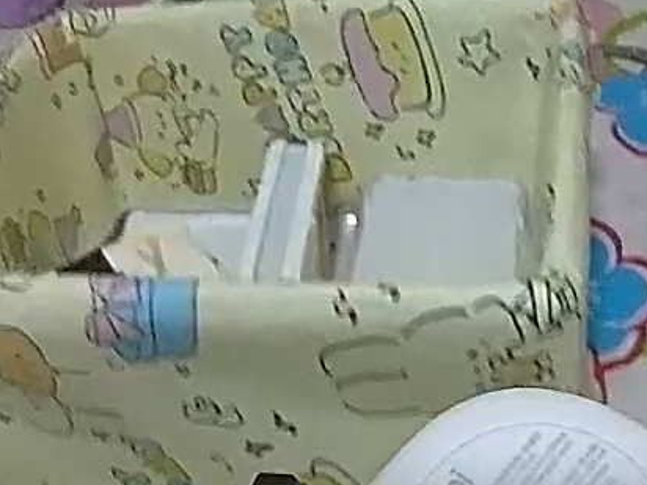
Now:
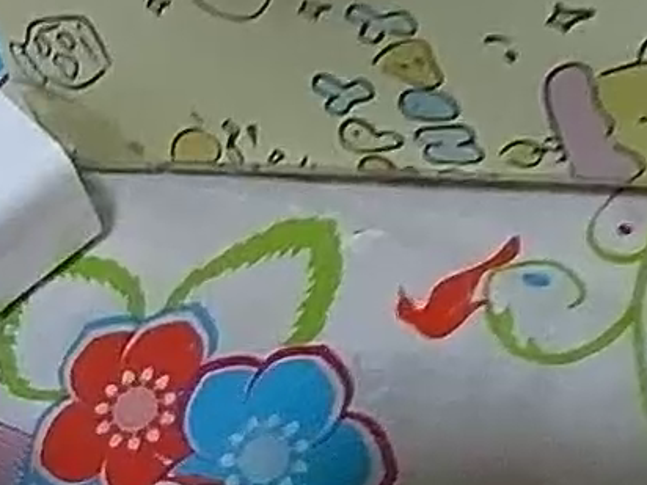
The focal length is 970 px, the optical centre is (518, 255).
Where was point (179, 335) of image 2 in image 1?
out of view
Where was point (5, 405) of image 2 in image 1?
out of view
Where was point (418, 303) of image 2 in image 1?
out of view
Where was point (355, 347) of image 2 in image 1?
out of view
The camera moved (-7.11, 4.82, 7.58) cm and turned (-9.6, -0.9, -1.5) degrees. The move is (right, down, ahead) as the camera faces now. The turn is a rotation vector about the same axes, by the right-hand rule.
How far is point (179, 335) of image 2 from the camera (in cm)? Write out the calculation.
Same point in image 1: out of view, so can't triangulate
Estimated depth ≈ 18.1 cm
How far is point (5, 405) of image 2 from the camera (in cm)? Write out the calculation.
Same point in image 1: out of view, so can't triangulate
Estimated depth ≈ 17.0 cm
